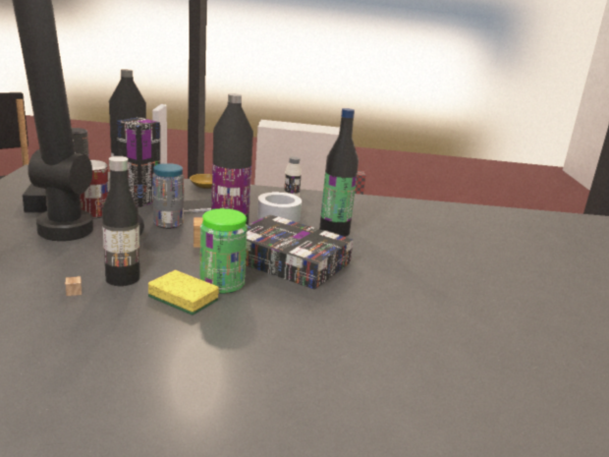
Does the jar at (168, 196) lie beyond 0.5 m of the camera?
Yes
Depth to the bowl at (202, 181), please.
1.63 m
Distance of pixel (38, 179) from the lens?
1.17 m
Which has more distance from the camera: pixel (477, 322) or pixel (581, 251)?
Pixel (581, 251)
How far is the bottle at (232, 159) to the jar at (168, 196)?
0.17 m
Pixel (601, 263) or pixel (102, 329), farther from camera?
Pixel (601, 263)
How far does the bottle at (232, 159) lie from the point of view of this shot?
1.25 m
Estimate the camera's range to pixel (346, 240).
1.19 m
